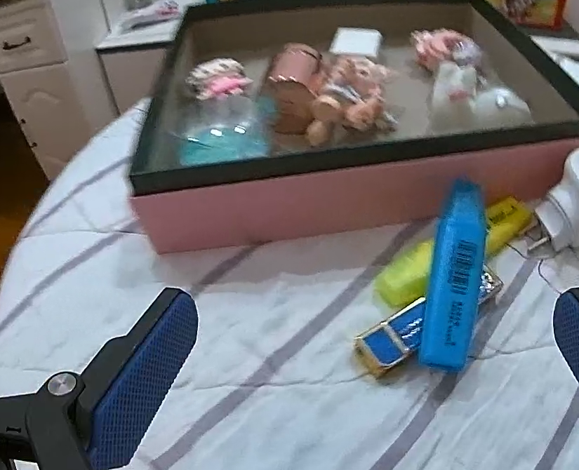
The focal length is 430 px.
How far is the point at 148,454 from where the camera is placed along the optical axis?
0.567 feet

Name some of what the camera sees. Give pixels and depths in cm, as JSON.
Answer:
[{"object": "yellow case", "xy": [423, 270], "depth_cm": 20.9}, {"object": "pink box", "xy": [353, 196], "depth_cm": 22.6}, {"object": "striped bedspread", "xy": [311, 462], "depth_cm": 16.7}]

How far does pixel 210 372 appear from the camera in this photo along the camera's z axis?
199mm

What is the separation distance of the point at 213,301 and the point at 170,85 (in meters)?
0.164

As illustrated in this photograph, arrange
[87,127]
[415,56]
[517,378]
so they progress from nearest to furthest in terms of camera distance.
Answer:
[517,378], [415,56], [87,127]

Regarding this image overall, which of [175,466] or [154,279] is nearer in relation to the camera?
[175,466]

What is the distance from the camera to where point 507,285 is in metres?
0.210

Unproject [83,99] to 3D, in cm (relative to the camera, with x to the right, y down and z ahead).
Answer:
(-60.7, -35.7, 110.4)

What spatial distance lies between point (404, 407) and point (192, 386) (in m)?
0.097

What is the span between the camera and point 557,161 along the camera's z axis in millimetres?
220

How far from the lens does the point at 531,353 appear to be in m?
0.183

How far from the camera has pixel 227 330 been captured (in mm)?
213

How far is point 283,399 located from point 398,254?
0.329 ft

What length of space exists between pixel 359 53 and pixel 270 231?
0.179m

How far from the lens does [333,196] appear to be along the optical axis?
22.4 centimetres

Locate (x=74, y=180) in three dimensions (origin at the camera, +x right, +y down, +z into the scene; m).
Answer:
(-0.164, -0.034, 0.297)

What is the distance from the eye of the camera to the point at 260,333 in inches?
8.31

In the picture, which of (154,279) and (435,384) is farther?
(154,279)
